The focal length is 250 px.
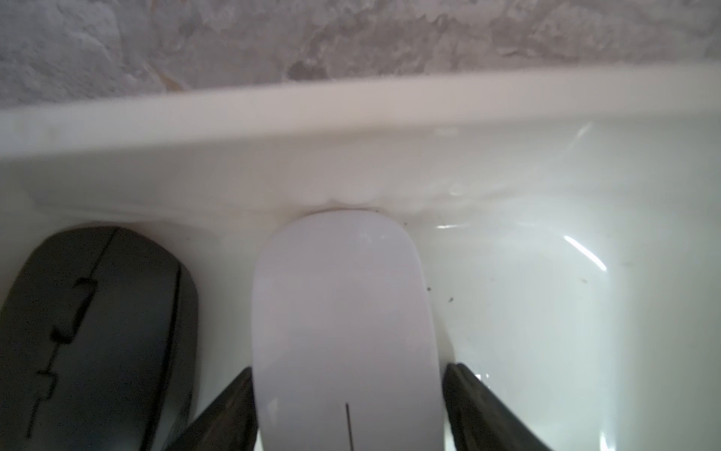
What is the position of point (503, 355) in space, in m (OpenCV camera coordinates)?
(0.055, 0.043, 0.093)

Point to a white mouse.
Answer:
[343, 312]

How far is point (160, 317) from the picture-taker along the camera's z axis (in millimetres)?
78

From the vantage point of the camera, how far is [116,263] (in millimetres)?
79

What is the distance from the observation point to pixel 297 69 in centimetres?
9.1

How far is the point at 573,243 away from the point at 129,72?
169 millimetres

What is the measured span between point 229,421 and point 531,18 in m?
0.155

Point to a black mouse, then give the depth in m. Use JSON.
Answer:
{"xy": [98, 320], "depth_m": 0.073}

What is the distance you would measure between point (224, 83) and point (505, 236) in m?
0.113

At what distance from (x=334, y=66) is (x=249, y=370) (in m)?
0.105

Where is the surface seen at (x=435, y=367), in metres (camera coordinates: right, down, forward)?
(0.024, 0.038, 0.074)

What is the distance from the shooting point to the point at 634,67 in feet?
0.288

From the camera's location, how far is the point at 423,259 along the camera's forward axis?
0.298 feet

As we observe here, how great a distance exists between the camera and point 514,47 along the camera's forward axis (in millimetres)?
89

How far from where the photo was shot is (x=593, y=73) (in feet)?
0.289

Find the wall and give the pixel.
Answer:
(351, 164)

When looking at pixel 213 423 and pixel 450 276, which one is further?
pixel 450 276

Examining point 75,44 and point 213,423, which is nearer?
point 213,423

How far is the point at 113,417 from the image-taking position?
71mm
